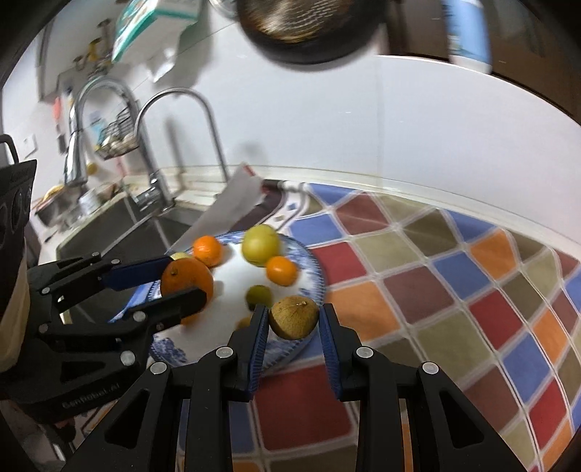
The range from the camera to the spot at (x=254, y=110) is 34 centimetres.
From where the picture was taken, the spot at (x=351, y=268) is about 26 centimetres away.
The photo places the small brownish-yellow round fruit at (x=294, y=317) at a depth of 12 centimetres.
Relative to the spot at (x=111, y=281), the spot at (x=460, y=114) is further back by 7 centimetres.
The camera is separated from the spot at (x=425, y=213) by 27 centimetres.
The spot at (x=483, y=282) lies at roughly 21 centimetres from the camera.
